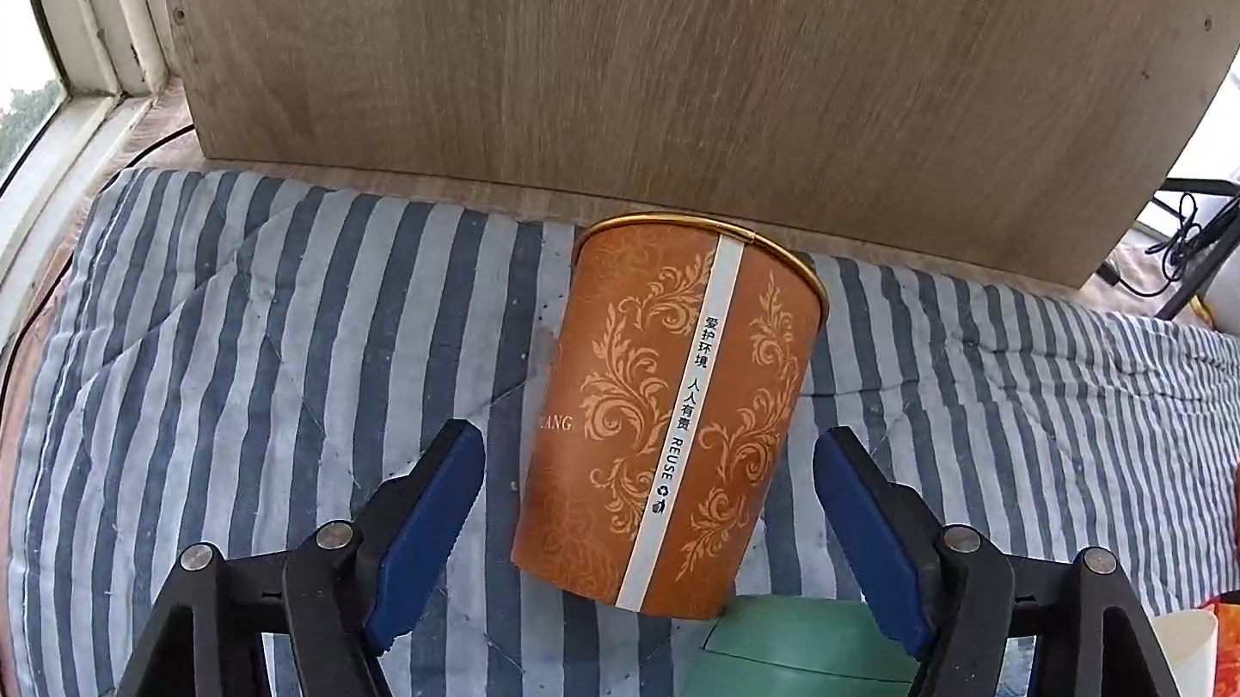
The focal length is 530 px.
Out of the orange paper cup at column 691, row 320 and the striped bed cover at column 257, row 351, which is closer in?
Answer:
orange paper cup
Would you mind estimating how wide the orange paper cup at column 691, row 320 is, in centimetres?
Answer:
5.6
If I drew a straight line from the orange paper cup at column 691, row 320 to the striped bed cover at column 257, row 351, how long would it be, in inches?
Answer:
7.7
